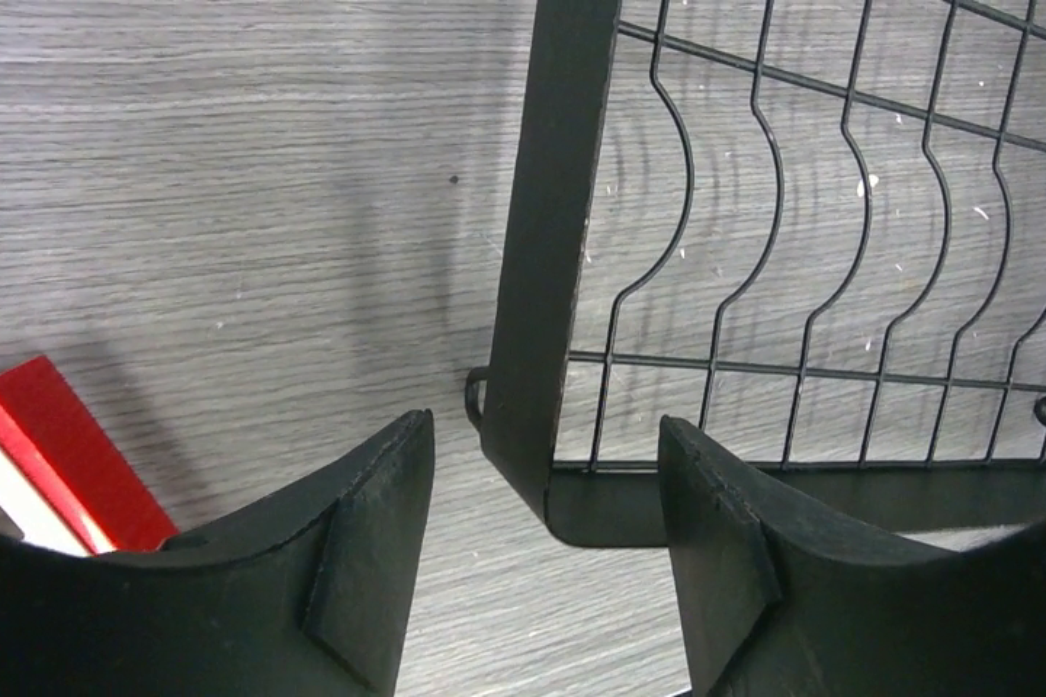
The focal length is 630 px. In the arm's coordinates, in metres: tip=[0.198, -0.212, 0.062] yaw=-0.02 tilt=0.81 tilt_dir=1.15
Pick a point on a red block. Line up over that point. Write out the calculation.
Red block: at (25, 434)
Spot straight below the gripper: (538, 424)
Offset right in the picture ≈ -0.106 m
Offset up in the picture ≈ 0.004 m
Picture right, in the arm's axes = (cos(yaw), sin(yaw)) = (cos(-0.02), sin(-0.02)) = (1.000, -0.020)
Picture up, in the arm's axes = (-sin(yaw), cos(yaw)) = (0.020, 1.000)
Move = offset right × picture right + offset up × picture up = -0.106 × (1.000, -0.020) + 0.004 × (0.020, 1.000) = (-0.106, 0.006) m
New position = tip + move = (0.198, -0.212) + (-0.106, 0.006) = (0.092, -0.206) m
Length of the move = √((-0.106)² + 0.006²) = 0.106 m
Lined up before the move (within 0.02 m)? 0.106 ≥ 0.02, so no
